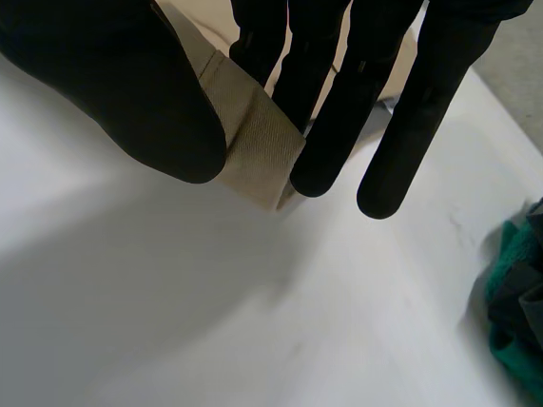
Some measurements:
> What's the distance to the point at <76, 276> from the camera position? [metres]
Its depth is about 0.140 m.
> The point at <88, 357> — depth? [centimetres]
Looks like 13.0 cm.
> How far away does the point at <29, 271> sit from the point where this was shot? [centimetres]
Depth: 13.2 cm.
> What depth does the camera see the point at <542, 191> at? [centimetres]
It's 50.0 cm away.
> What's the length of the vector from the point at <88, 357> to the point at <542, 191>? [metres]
The distance is about 0.567 m.
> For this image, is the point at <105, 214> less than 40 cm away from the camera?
yep
